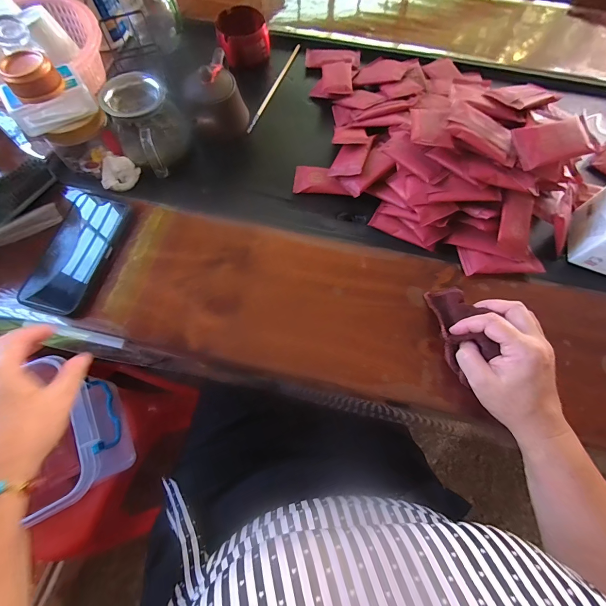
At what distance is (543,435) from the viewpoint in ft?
0.934

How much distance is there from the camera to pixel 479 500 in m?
0.927

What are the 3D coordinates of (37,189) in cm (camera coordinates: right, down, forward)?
(-36.1, -15.4, 42.7)

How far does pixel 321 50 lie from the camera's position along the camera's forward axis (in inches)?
21.16

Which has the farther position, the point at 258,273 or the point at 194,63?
the point at 194,63

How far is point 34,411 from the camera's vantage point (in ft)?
0.848

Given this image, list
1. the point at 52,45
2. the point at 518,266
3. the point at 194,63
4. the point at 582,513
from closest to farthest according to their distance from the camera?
the point at 582,513
the point at 518,266
the point at 52,45
the point at 194,63

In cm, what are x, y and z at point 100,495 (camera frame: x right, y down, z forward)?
(-33.5, 31.8, 51.9)

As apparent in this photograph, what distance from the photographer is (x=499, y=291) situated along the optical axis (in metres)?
0.390

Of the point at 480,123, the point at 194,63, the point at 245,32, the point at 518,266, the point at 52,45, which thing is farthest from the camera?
the point at 194,63

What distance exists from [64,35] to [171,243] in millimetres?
329

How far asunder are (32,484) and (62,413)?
0.056 metres

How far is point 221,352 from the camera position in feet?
1.179

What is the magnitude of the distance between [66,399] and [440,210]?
1.479ft

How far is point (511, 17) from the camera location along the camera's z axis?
1.910 feet

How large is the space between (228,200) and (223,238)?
8.2cm

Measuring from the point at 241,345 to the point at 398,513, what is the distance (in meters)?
0.226

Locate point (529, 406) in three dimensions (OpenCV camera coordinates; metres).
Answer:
(0.206, 0.095, 0.287)

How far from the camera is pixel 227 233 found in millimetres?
412

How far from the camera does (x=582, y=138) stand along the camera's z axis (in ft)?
1.144

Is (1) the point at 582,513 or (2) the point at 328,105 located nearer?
(1) the point at 582,513

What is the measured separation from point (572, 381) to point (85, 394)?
1.951 feet

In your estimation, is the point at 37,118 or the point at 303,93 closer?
the point at 37,118
